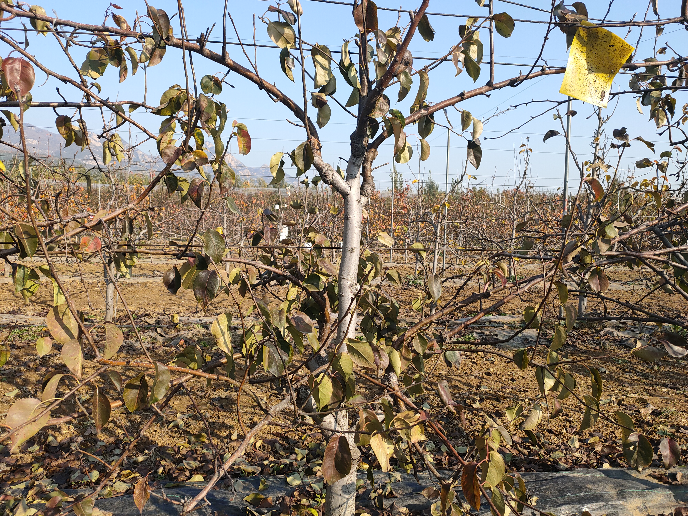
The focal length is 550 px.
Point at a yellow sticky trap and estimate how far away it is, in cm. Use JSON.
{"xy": [594, 65], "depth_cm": 154.0}
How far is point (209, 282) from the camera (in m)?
1.88
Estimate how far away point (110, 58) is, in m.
2.30
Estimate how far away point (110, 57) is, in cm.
230.2
